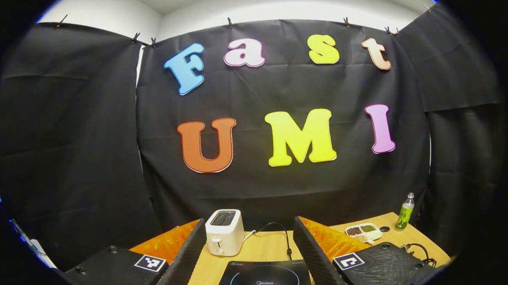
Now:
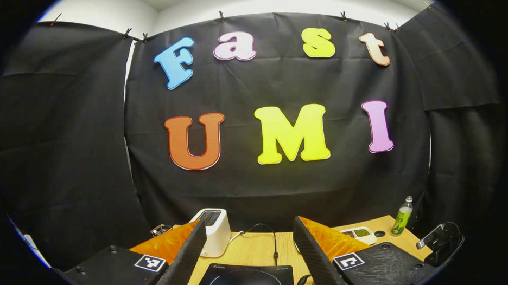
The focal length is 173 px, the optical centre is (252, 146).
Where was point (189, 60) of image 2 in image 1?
[199, 66]
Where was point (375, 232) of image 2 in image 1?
[380, 228]
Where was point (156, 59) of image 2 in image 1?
[166, 64]
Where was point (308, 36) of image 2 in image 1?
[313, 43]
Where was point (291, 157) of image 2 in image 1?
[300, 159]
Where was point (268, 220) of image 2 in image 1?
[280, 219]
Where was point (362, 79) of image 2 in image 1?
[365, 84]
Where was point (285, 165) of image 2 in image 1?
[294, 167]
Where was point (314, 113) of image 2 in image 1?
[321, 117]
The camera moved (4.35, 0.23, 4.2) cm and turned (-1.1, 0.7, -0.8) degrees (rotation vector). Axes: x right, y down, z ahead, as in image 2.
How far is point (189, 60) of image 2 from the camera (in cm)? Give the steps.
Match in image 1: (199, 66)
Lens distortion: too large to triangulate
Depth by eye ≈ 77.3 cm
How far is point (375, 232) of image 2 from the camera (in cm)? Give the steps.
Match in image 1: (380, 228)
Lens distortion: too large to triangulate
Depth by eye ≈ 50.4 cm
